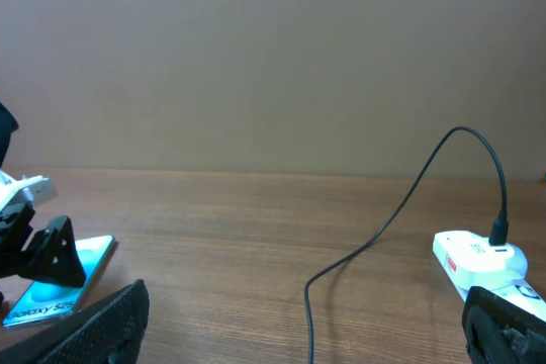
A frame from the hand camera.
Question: Determine if the end effector, advanced 340 millimetres along its pointing direction, would still be short of the phone at x=50, y=301. Yes or no?
Answer: no

Question: To line the hand up with the phone at x=50, y=301, how far left or right, and how far up or down? Roughly is fine. Answer in a sentence.
Answer: The alignment correction needed for the phone at x=50, y=301 in the gripper frame is 277 millimetres to the left and 192 millimetres down.

